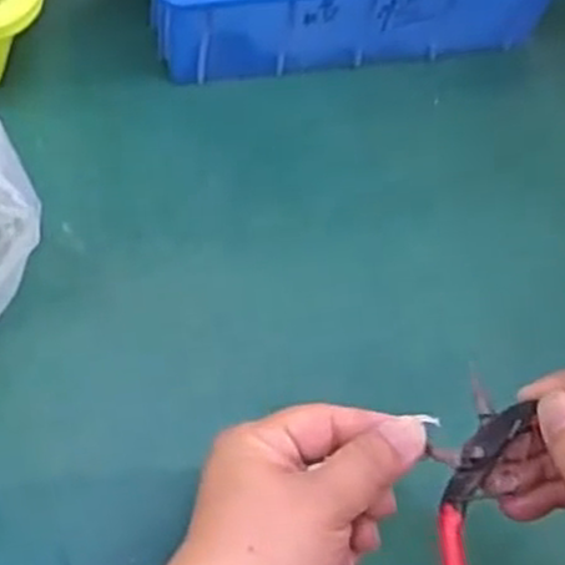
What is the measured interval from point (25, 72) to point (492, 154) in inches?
10.47

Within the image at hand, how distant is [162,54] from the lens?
1.784 ft

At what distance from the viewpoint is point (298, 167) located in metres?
0.527

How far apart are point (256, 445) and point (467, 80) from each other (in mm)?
298

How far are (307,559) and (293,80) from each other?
1.001ft

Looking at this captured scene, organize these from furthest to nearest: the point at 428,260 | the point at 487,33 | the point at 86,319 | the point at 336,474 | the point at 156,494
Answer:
the point at 487,33, the point at 428,260, the point at 86,319, the point at 156,494, the point at 336,474

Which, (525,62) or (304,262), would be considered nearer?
(304,262)

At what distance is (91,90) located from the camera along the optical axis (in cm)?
53.4

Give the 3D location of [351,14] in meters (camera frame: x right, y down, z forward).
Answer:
(0.036, -0.147, 0.535)

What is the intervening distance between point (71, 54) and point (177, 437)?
0.246m

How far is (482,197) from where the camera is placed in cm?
53.3

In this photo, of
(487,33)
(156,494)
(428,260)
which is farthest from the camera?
(487,33)

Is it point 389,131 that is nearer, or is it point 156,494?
point 156,494

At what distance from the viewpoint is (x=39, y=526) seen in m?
0.397

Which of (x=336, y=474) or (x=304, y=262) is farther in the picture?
(x=304, y=262)

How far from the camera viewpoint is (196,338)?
0.463 m

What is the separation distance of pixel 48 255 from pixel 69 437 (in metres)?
0.100

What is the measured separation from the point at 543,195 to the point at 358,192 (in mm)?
102

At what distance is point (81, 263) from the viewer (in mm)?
474

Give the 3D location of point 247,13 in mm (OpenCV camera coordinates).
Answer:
(-20, -144, 513)

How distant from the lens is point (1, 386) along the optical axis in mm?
431

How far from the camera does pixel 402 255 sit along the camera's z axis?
504 mm

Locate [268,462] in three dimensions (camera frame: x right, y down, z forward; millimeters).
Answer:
(-6, 67, 356)
